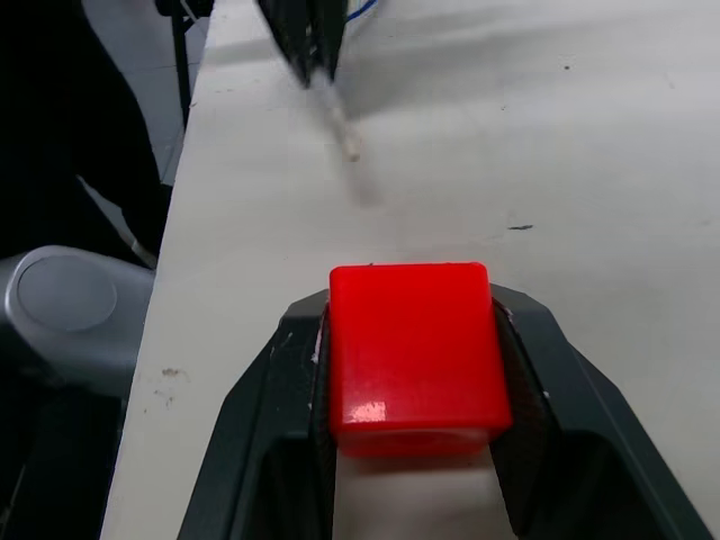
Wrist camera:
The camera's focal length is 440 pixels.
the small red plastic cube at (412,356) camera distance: 74 millimetres
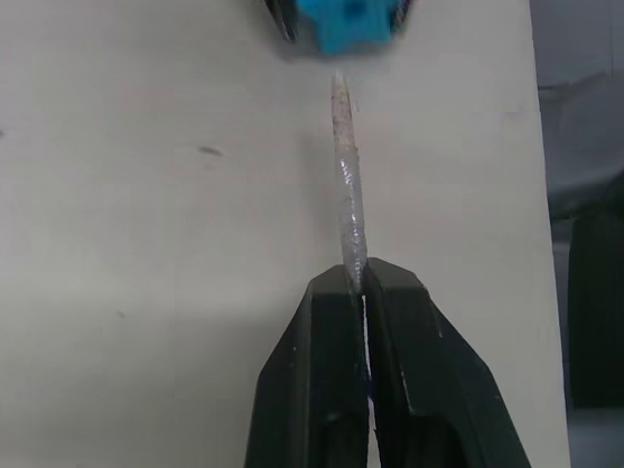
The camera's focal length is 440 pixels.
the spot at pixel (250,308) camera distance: 109 millimetres
